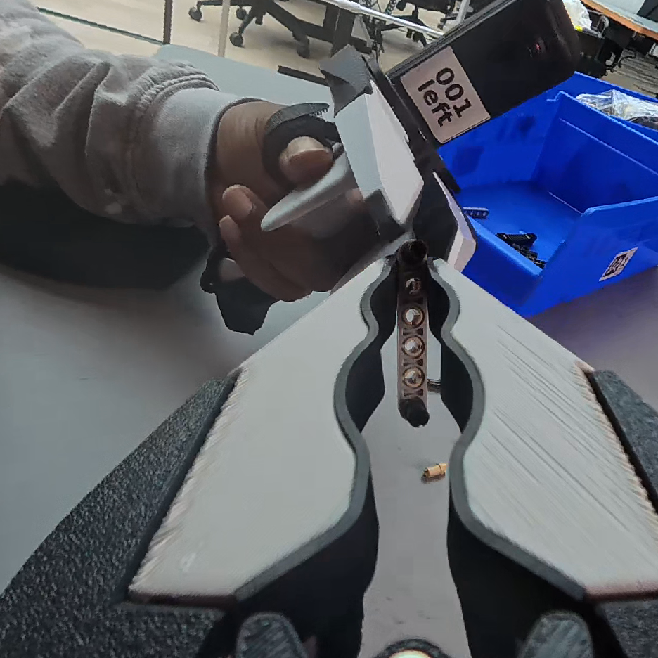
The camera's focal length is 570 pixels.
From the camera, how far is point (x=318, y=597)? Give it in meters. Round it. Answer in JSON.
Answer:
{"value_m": 0.07}
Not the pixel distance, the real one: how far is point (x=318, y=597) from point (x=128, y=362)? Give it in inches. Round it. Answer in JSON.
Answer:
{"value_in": 10}
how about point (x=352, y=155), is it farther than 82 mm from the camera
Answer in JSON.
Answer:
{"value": true}
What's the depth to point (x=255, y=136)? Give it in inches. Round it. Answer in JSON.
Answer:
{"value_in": 11}
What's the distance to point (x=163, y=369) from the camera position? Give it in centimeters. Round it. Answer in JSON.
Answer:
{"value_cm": 30}
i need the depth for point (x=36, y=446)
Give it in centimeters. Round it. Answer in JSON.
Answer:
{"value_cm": 25}
